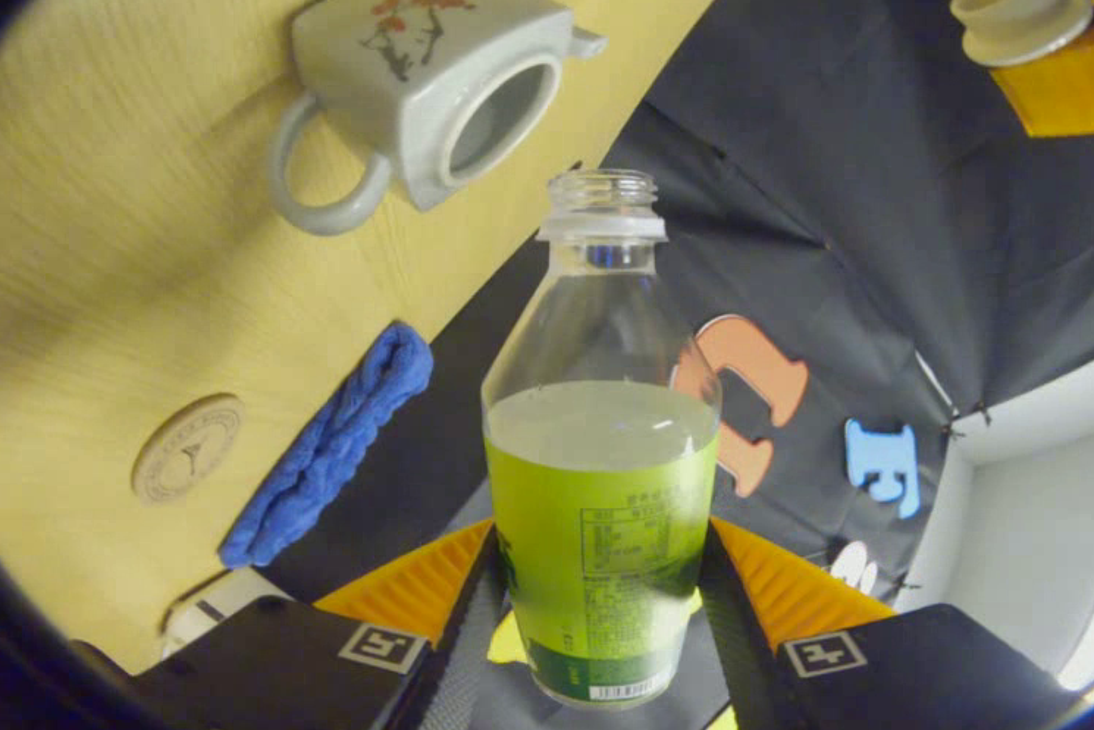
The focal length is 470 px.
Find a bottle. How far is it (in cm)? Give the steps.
Pixel: (599, 394)
Edges: (485, 439), (715, 439)
Size in pixels = 715 − 485 = 230 px
Physical size ≈ 5.4 cm
Depth = focal length × physical size / size in pixels = 470 × 5.4 / 230 = 11.0 cm
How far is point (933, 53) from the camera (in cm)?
63.9
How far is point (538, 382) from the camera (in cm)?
10.5
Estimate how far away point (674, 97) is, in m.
0.88
